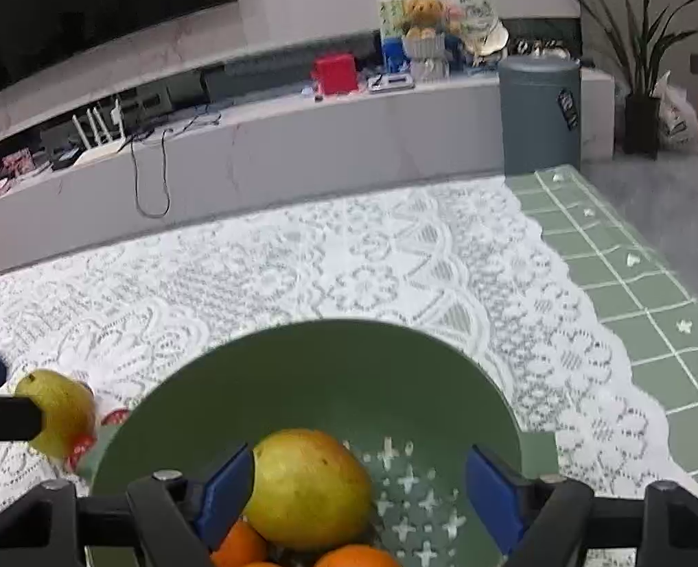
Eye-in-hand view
Please compute the straight-line distance between point (x=335, y=376) and point (x=25, y=182). Measure in centimetres.
Answer:
Looks like 191.4 cm.
Please compute the straight-line distance between point (x=20, y=566) and point (x=637, y=431). Measure in centimetres.
Answer:
Looks like 31.6 cm.
Please compute the straight-line distance between point (x=366, y=503) and point (x=40, y=417). Measure in centimetres.
Answer:
Looks like 15.4 cm.
quick q: point (x=25, y=182) under 300 cm from the cam?
Answer:
Yes.
What distance is point (x=40, y=417) from the camera at in centimetres?
Answer:
It's roughly 16.9 cm from the lens.
So how far away from us is point (x=287, y=246) in this picture in centimetres?
Answer:
Depth: 54.3 cm.
distance camera point (x=366, y=503)
Measure in centimetres.
Answer:
23.3 cm or so.
